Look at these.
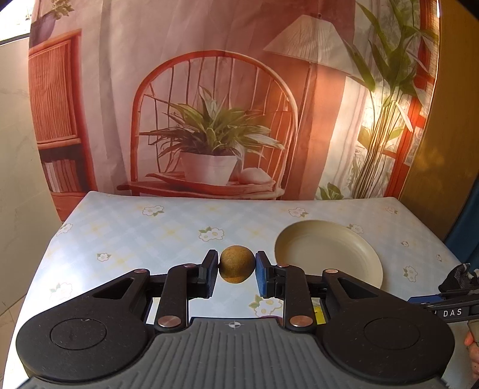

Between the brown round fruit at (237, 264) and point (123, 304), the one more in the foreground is point (123, 304).
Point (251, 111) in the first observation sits 49.5 cm from the camera.
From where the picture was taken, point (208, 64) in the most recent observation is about 42.6 cm away.
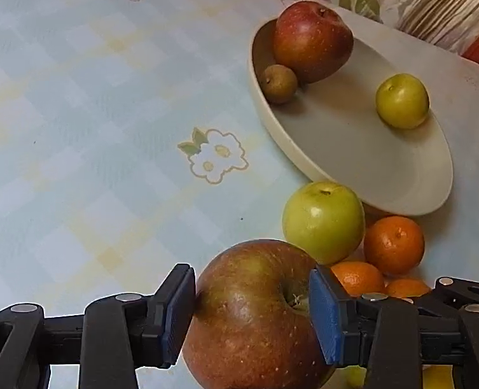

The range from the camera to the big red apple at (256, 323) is 14.5 cm.
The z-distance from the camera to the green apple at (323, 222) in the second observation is 25.0 cm.
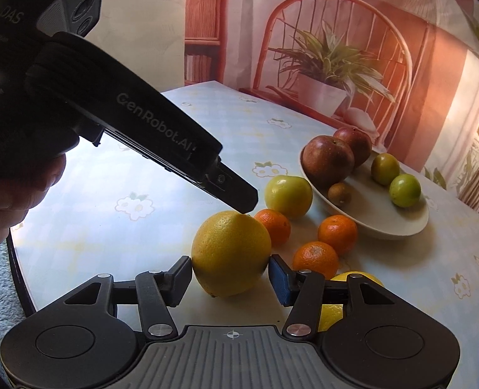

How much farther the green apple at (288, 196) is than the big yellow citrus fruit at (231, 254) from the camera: 9.6 cm.
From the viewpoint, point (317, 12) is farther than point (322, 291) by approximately 35.0 cm.
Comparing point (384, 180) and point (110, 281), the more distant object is point (384, 180).
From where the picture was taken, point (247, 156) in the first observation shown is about 55.9 cm away.
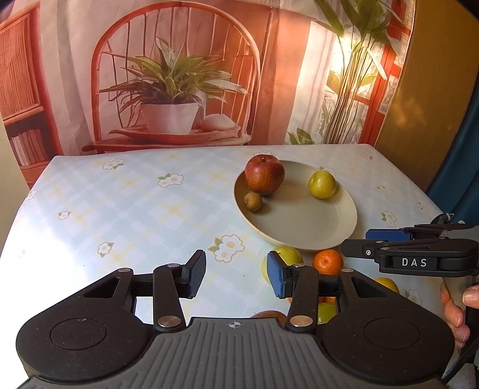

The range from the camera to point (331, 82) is 53.4 cm.
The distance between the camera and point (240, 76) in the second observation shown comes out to 34.5 cm.
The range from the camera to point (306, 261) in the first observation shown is 35.4 cm.
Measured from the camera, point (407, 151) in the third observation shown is 48.4 cm away.
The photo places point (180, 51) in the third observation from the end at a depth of 32.8 cm.
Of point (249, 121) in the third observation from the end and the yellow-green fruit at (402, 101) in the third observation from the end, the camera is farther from the yellow-green fruit at (402, 101) in the third observation from the end.
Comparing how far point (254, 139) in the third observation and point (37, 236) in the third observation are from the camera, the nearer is point (37, 236) in the third observation.
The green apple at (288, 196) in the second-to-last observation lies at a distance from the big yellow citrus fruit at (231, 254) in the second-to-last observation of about 11.3 cm.
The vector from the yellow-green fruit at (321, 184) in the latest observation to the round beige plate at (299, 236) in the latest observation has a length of 10.0 cm.
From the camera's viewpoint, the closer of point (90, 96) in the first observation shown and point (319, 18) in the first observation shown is point (319, 18) in the first observation shown.
